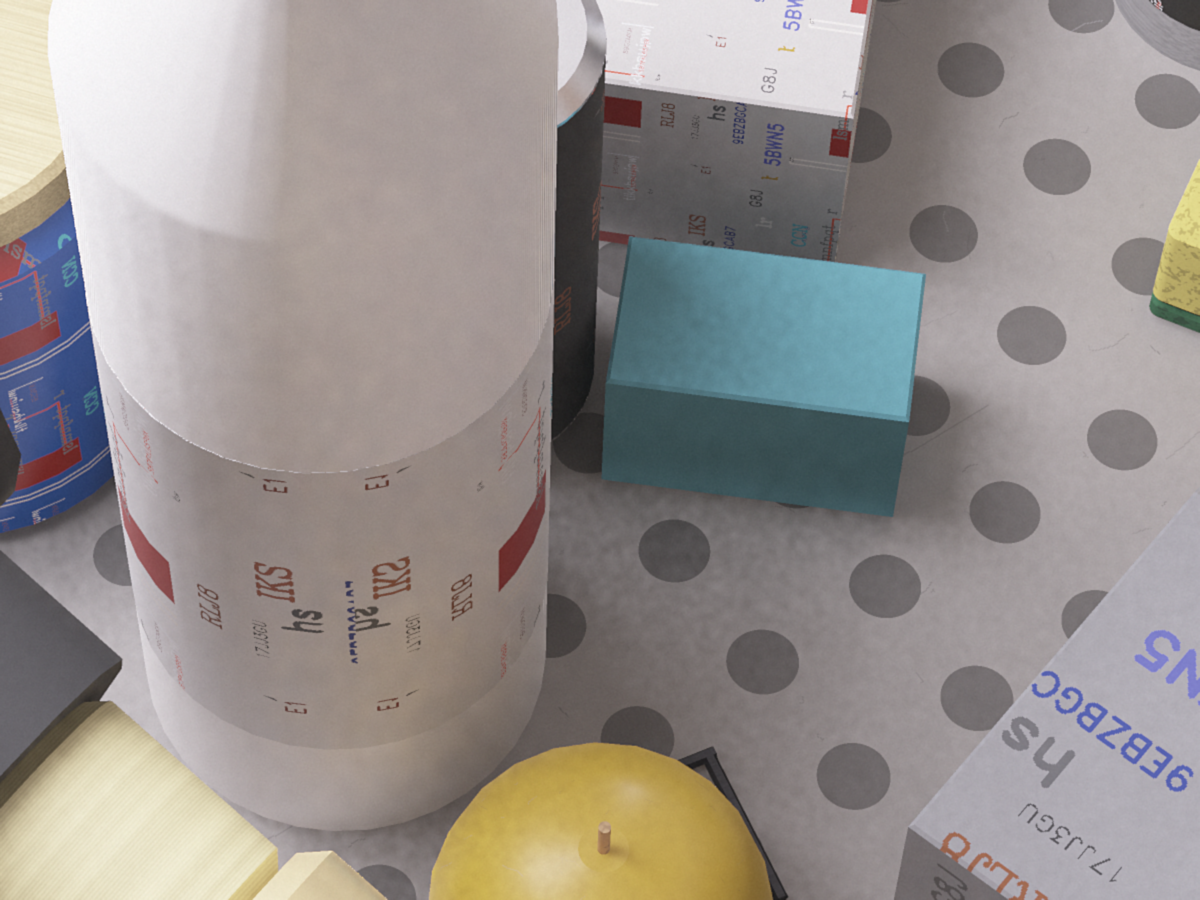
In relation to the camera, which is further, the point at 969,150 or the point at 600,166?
the point at 969,150

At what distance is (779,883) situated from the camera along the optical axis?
89.6cm

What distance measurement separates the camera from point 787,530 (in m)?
0.942

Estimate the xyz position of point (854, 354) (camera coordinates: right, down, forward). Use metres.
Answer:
(0.055, -0.021, 0.914)

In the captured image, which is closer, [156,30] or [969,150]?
[156,30]

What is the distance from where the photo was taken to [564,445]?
952 mm

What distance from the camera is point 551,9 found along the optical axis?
2.376 ft

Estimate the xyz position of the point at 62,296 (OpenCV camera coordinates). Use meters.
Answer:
(-0.111, -0.032, 0.866)

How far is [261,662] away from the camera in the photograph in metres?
0.839

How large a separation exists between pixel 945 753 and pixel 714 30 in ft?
0.550

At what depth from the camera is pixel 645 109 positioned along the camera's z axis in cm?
93.0

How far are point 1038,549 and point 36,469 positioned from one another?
0.223m

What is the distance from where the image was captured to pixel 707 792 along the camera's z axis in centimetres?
85.0

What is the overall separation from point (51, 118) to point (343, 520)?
11.7 centimetres

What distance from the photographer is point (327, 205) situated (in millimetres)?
698

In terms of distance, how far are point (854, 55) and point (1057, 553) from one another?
12.0 cm

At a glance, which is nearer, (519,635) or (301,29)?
(301,29)
